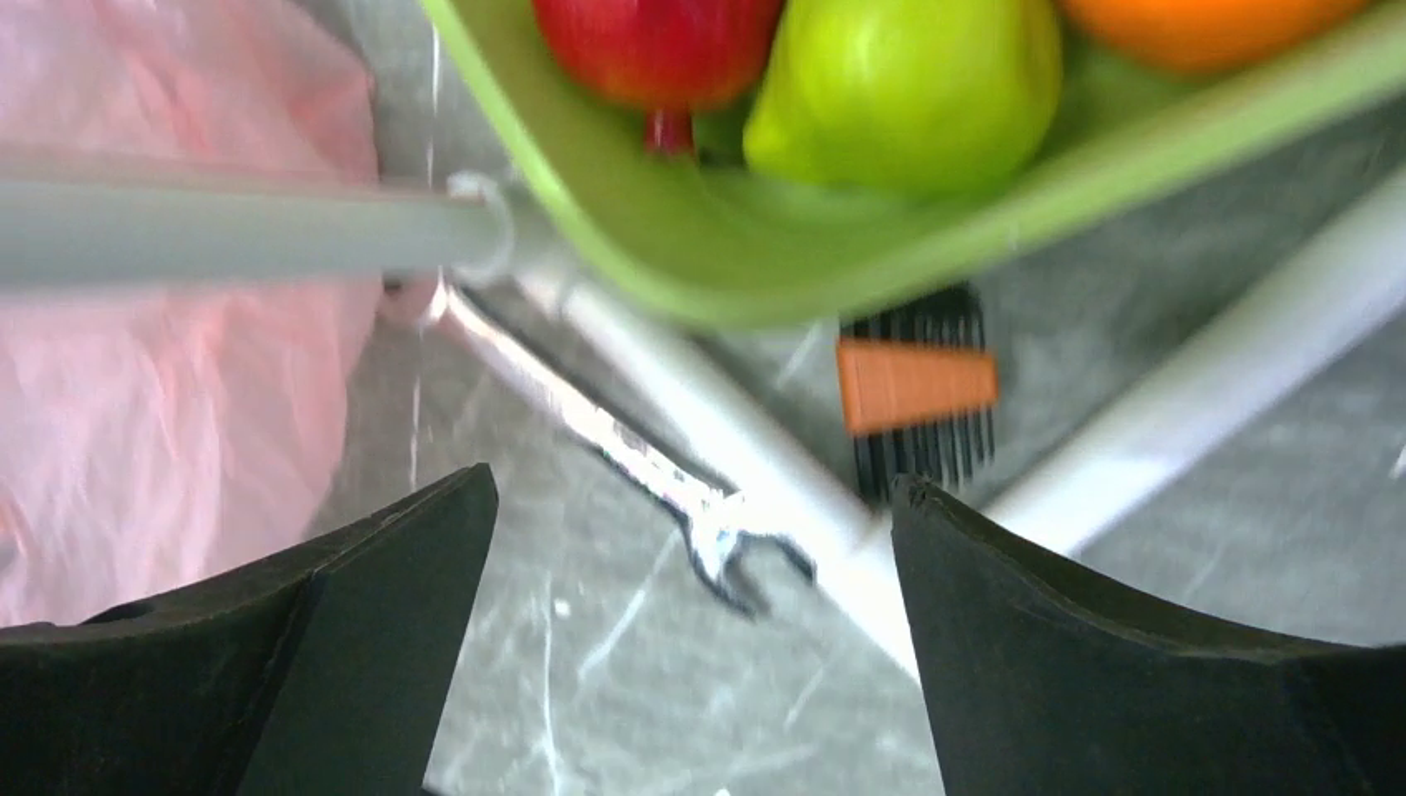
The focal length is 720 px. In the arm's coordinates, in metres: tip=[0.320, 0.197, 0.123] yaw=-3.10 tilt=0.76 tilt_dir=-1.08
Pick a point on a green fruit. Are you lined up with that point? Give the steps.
Green fruit: at (906, 106)
Spot straight below the gripper: (823, 391)
Offset right in the image ≈ 0.033 m
Offset up in the image ≈ 0.080 m
Image right, in the arm's axes = (cos(yaw), sin(yaw)) = (cos(-3.10), sin(-3.10)) = (-0.999, -0.042)
Image up, in the arm's axes = (-sin(yaw), cos(yaw)) = (0.042, -0.999)
Move = offset right · image right + offset up · image up = 0.033 · (-0.999, -0.042) + 0.080 · (0.042, -0.999) = (-0.030, -0.081) m
Target = tip + move = (0.320, 0.197) + (-0.030, -0.081) = (0.290, 0.116) m
Length of the move = √((-0.030)² + (-0.081)²) = 0.086 m
Lined up (within 0.02 m)? 0.086 ≥ 0.02, so no
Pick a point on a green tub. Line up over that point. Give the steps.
Green tub: at (735, 249)
Spot straight below the gripper: (823, 391)
Offset right in the image ≈ -0.014 m
Offset up in the image ≈ 0.048 m
Image right, in the arm's axes = (cos(yaw), sin(yaw)) = (cos(-3.10), sin(-3.10)) = (-0.999, -0.042)
Image up, in the arm's axes = (-sin(yaw), cos(yaw)) = (0.042, -0.999)
Move = offset right · image right + offset up · image up = -0.014 · (-0.999, -0.042) + 0.048 · (0.042, -0.999) = (0.016, -0.047) m
Target = tip + move = (0.320, 0.197) + (0.016, -0.047) = (0.336, 0.150) m
Length of the move = √(0.016² + (-0.047)²) = 0.050 m
Lined up to begin with (within 0.02 m)? 0.050 ≥ 0.02, so no
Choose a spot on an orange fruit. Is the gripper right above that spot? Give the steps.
Orange fruit: at (1192, 37)
Spot straight below the gripper: (823, 391)
Offset right in the image ≈ 0.092 m
Offset up in the image ≈ 0.093 m
Image right, in the arm's axes = (cos(yaw), sin(yaw)) = (cos(-3.10), sin(-3.10)) = (-0.999, -0.042)
Image up, in the arm's axes = (-sin(yaw), cos(yaw)) = (0.042, -0.999)
Move = offset right · image right + offset up · image up = 0.092 · (-0.999, -0.042) + 0.093 · (0.042, -0.999) = (-0.088, -0.097) m
Target = tip + move = (0.320, 0.197) + (-0.088, -0.097) = (0.232, 0.100) m
Length of the move = √((-0.088)² + (-0.097)²) = 0.131 m
Lined up (within 0.02 m)? 0.131 ≥ 0.02, so no
